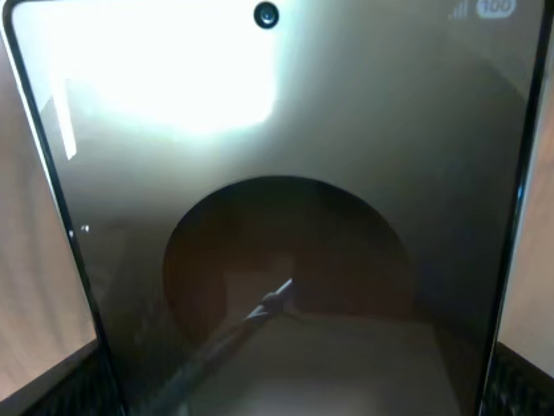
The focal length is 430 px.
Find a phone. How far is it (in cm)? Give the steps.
Position in the image: (284, 117)
Opposite edges: (60, 214), (520, 210)
Size in pixels = √((520 − 60)² + (214 − 210)²) = 460 px
Real size ≈ 8.3 cm
Depth = focal length × real size / size in pixels = 430 × 8.3 / 460 = 7.8 cm
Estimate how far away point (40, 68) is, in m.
0.068
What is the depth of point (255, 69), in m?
0.068
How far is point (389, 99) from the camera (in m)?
0.069
